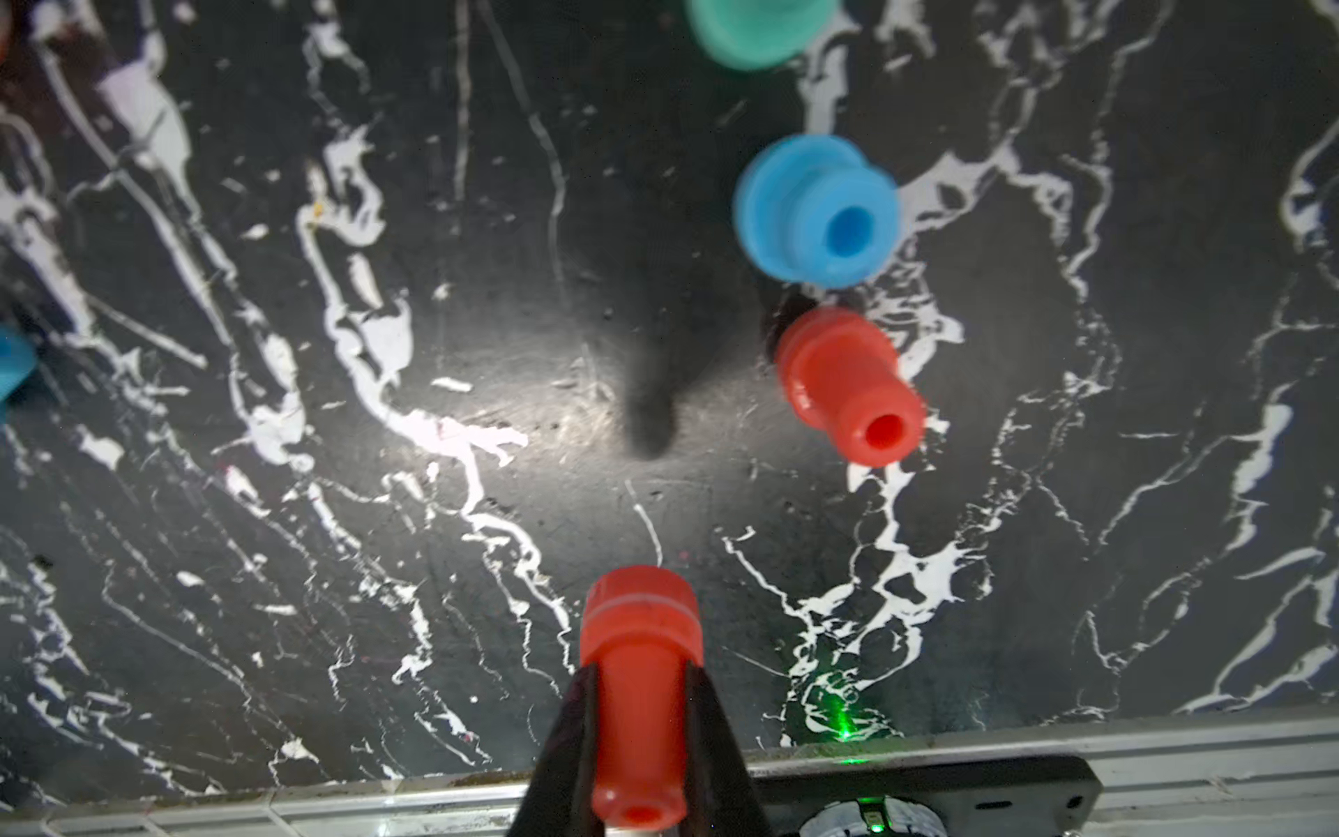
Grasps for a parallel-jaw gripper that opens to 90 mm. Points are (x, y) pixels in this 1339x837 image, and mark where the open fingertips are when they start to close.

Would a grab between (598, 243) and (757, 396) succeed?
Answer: No

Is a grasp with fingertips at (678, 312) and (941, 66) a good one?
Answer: Yes

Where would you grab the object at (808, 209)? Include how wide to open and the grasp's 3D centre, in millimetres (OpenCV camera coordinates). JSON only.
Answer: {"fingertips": [[736, 312], [855, 67]], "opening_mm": 48, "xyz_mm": [30, -43, 99]}

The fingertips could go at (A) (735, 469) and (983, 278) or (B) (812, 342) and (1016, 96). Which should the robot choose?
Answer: A

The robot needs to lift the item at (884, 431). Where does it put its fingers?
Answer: [[751, 424], [918, 291]]

